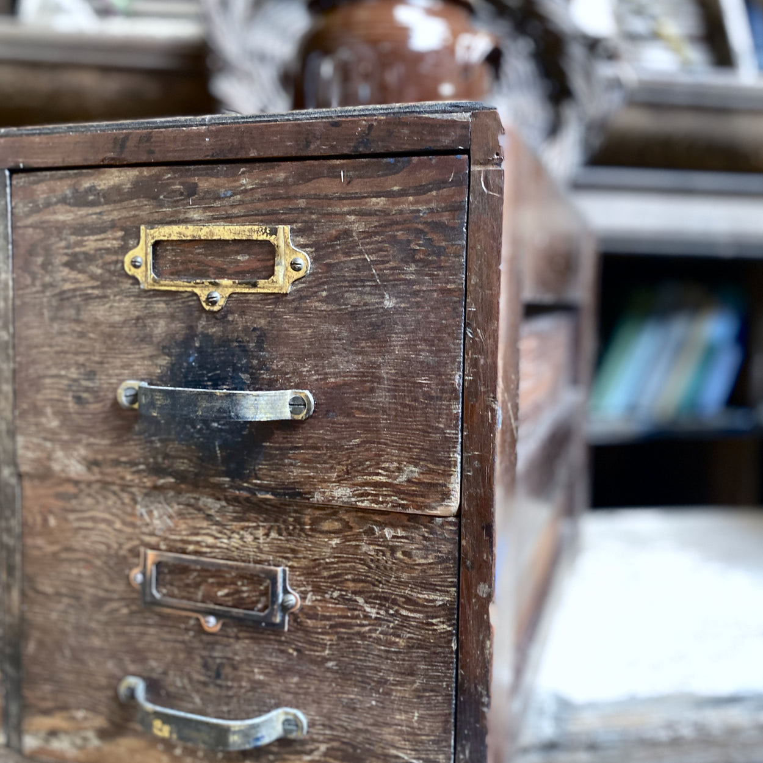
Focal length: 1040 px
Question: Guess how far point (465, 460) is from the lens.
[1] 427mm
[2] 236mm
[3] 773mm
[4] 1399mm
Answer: 1

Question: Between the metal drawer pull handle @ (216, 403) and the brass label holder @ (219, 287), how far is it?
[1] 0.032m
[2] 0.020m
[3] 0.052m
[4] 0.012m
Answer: 3

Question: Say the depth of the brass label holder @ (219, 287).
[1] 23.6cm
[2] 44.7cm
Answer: 2

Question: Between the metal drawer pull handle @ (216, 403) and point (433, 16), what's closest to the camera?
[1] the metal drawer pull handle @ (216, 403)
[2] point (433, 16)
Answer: 1

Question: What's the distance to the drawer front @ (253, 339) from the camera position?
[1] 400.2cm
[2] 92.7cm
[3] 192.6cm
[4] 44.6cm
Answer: 4

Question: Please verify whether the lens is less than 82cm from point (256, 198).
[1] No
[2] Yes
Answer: 2

